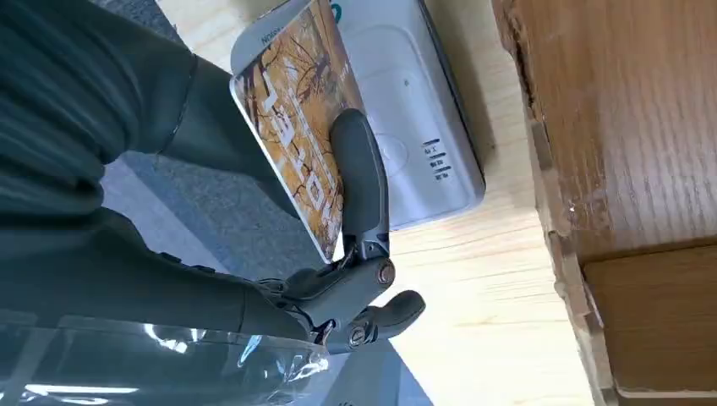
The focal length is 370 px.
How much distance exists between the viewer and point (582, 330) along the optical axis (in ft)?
0.366

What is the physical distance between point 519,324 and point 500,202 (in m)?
0.135

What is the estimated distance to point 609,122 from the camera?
0.122 meters

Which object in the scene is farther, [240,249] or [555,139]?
[240,249]

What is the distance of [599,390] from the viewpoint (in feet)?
0.384

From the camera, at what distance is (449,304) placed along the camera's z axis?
294 mm

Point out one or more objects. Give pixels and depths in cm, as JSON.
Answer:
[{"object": "white card sensor", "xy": [407, 111], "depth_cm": 15.8}]

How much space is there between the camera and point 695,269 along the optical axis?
12.5 centimetres

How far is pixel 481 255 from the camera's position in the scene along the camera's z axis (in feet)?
0.829

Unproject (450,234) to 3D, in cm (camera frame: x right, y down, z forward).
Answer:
(6.1, 1.9, 24.5)

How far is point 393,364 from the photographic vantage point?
1.371 meters

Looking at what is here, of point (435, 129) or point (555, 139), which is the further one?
point (435, 129)

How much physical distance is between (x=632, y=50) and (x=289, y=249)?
1.462 meters

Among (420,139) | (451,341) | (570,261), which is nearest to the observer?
(570,261)

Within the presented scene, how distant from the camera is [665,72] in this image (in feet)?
0.369

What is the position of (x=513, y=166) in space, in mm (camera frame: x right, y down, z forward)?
(86, -22, 203)

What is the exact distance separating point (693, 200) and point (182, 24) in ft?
0.774

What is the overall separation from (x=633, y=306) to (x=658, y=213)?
0.118 ft
